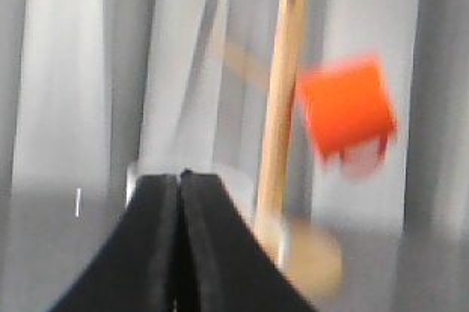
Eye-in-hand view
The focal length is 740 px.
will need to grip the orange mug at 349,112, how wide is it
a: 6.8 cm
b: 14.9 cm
a
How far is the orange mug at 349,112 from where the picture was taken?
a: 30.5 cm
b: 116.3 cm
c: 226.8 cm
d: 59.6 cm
d
